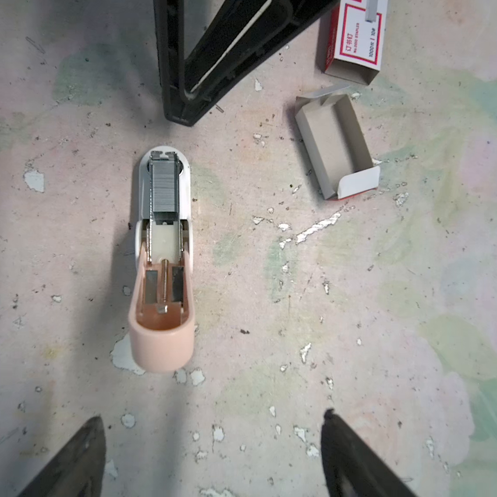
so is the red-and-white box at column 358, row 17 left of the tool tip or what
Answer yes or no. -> No
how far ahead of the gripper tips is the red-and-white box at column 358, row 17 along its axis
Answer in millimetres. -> ~155 mm
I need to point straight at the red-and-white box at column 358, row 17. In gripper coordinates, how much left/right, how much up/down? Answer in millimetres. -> Right by 91 mm, up by 128 mm
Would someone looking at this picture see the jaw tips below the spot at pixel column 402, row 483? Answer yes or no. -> No
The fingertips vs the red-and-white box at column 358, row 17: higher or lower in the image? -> Lower
